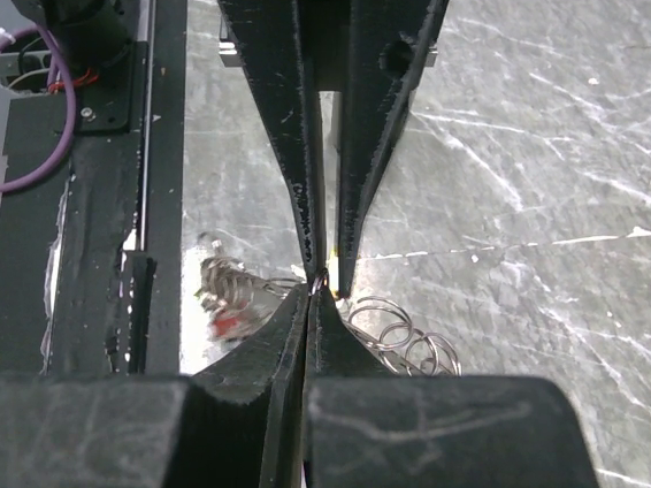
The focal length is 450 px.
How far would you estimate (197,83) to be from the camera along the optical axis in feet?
1.506

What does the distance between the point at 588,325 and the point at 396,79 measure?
0.353m

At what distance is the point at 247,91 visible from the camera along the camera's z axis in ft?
1.500

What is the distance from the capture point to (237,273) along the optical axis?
384 millimetres

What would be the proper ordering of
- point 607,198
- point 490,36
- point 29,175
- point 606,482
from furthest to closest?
point 490,36 → point 607,198 → point 29,175 → point 606,482

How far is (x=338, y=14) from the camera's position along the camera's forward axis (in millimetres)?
127

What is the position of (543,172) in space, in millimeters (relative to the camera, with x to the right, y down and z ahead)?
(211, -70, 434)

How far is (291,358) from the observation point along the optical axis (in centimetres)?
8.7

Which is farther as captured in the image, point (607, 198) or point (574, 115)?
point (574, 115)

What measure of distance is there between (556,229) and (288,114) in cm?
36.7

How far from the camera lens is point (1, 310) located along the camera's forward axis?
36.1 centimetres

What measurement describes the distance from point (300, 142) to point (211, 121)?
347mm

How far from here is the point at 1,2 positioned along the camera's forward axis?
485mm

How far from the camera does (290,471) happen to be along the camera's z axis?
6.8 cm

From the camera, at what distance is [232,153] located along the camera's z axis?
42.9cm

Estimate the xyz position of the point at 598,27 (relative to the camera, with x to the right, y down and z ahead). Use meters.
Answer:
(0.314, -0.250, 0.511)

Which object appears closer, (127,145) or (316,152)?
(316,152)

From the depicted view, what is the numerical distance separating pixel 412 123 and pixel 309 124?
1.146ft

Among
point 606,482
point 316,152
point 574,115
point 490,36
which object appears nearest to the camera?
point 316,152

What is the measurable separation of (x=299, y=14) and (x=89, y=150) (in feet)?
1.245

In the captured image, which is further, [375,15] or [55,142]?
[55,142]

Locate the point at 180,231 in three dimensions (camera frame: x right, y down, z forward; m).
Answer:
(-0.128, -0.011, 0.398)

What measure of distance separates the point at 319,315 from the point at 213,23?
47.5 centimetres
